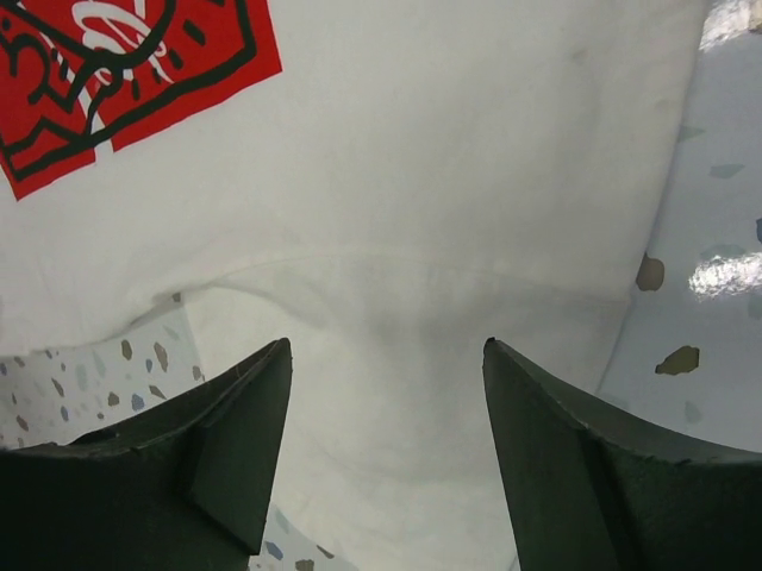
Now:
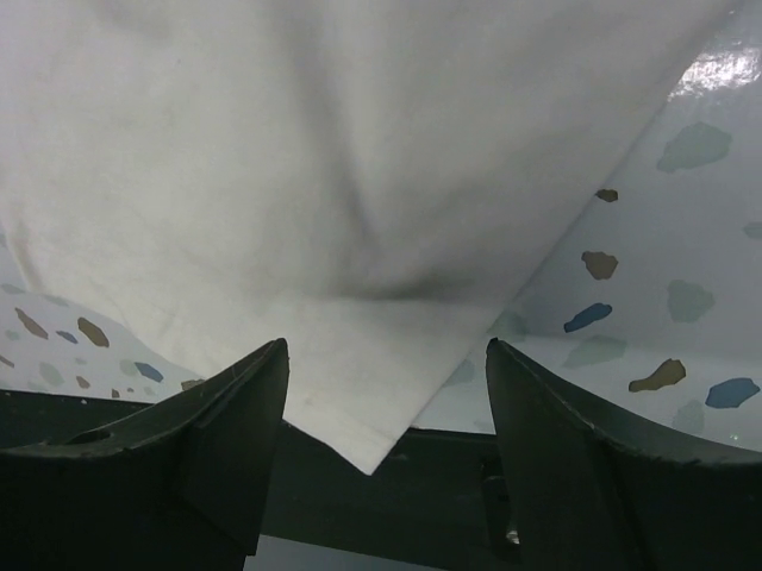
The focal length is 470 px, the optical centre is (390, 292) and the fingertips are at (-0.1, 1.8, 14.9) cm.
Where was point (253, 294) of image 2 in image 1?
[365, 481]
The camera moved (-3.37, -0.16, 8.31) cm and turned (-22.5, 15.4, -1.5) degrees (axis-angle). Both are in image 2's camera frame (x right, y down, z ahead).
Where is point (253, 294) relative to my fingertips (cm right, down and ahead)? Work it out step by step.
In image 1: (365, 481)
Lens distortion: small, but the shift is too small to rely on once the turn is undone
Depth by eye ≈ 18.1 cm
Right of the camera = (x - centre x) · depth / focal length = (253 - 390) · 18.1 / 470 = -5.3 cm
Down from the camera = (y - centre y) · depth / focal length = (294 - 292) · 18.1 / 470 = 0.1 cm
Offset = (right, down, depth) - fingertips = (-5.3, 0.1, 18.1) - (-0.1, 1.8, 14.9) = (-5.2, -1.7, 3.2) cm
Would closing now pinch that exact spot? no
